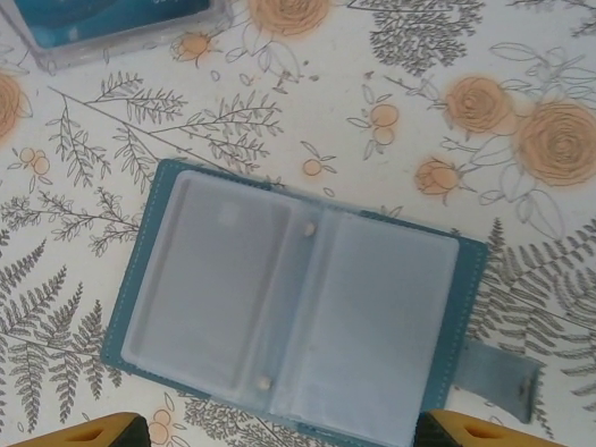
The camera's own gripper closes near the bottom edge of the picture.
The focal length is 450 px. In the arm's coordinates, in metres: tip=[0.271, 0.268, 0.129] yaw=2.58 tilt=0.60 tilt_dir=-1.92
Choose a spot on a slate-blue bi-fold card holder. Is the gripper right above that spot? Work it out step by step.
Slate-blue bi-fold card holder: pixel (310, 312)
Going straight down, the gripper lands at: (317, 377)
Offset right in the image: about -0.002 m
Offset up in the image: about 0.028 m
Image right, in the arm's axes = (cos(yaw), sin(yaw)) = (cos(2.58), sin(2.58)) = (-0.846, 0.533)
Image up, in the arm's axes = (-sin(yaw), cos(yaw)) = (-0.533, -0.846)
Move = offset right * image right + offset up * image up = -0.002 * (-0.846, 0.533) + 0.028 * (-0.533, -0.846) = (-0.013, -0.025) m
Goal = tip + move = (0.271, 0.268) + (-0.013, -0.025) = (0.258, 0.243) m
Length of the move = sqrt((-0.013)^2 + (-0.025)^2) = 0.028 m
Lined up (within 0.02 m)? 0.028 >= 0.02, so no
